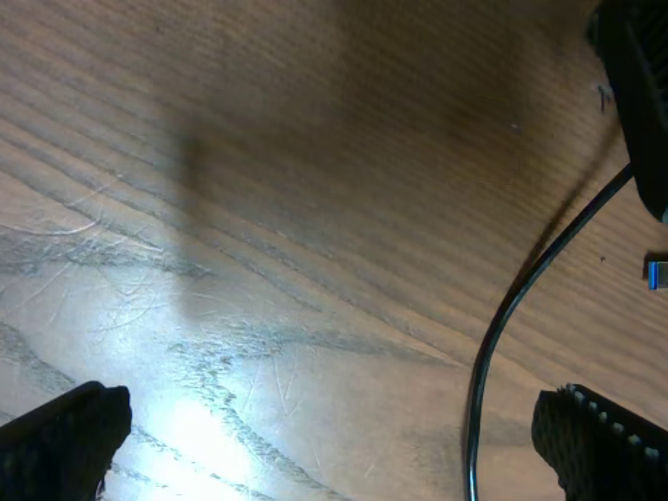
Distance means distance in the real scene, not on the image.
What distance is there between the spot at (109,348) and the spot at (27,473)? Close to 100 millimetres.
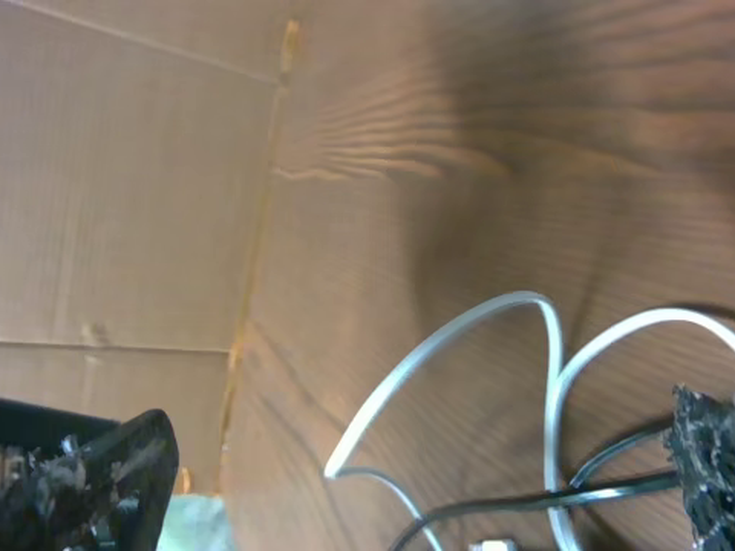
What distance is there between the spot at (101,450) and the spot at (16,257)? Close to 639 millimetres.
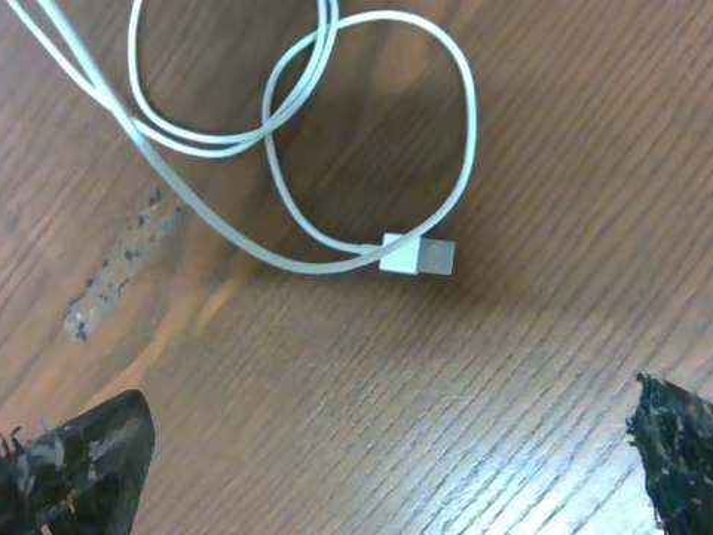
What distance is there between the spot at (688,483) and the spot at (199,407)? Close to 169 millimetres.
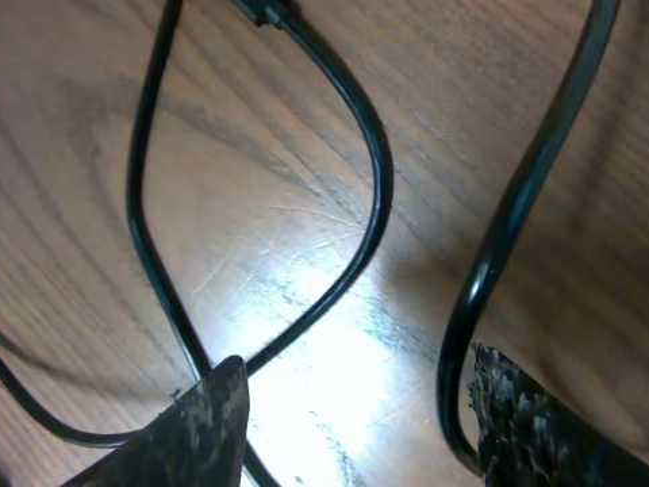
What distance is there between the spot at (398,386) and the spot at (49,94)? Close to 171 millimetres.
